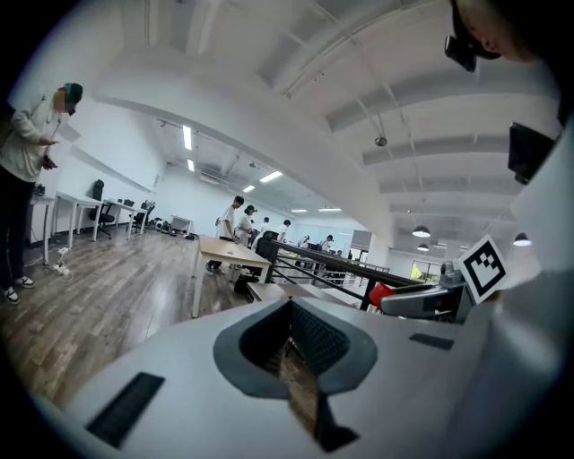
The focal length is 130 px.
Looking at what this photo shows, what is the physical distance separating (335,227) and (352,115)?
4083mm

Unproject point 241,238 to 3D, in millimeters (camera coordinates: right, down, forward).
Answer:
(-1031, 198, 3040)

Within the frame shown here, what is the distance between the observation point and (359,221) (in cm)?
359.3

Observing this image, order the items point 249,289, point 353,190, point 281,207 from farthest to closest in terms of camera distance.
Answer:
point 281,207, point 353,190, point 249,289

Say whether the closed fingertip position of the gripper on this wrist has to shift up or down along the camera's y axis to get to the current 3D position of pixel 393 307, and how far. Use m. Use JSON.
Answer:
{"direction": "down", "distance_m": 0.051}

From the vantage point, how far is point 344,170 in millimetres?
2859

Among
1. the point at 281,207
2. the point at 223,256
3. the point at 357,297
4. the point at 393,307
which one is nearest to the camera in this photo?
the point at 393,307

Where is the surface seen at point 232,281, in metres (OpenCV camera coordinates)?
(-1.035, 1.002, 2.428)

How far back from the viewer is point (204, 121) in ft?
4.106

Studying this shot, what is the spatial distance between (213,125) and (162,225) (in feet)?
16.348

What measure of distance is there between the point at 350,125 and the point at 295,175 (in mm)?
1534

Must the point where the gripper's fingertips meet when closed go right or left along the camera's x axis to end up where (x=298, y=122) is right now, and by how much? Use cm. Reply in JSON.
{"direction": "right", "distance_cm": 20.3}

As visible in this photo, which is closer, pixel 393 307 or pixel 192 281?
pixel 393 307

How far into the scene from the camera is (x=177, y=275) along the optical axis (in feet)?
5.896

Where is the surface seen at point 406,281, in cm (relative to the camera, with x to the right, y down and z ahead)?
(79.4, 34.0, 68.3)

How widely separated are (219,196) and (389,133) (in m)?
6.330

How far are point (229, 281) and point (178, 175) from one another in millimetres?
5280

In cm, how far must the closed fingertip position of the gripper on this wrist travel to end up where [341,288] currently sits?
116.7

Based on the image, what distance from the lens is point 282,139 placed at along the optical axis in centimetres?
188.5

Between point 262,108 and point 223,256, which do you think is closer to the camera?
point 223,256

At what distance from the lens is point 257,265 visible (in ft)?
4.913

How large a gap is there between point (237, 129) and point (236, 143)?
19.4 centimetres

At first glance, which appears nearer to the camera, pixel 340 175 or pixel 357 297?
pixel 357 297

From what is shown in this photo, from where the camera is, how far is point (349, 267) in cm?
104.9

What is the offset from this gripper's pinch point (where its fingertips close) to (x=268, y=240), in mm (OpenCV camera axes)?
(-307, 123, 2169)

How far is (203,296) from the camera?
1.570 meters

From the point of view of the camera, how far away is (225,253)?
136.9 cm
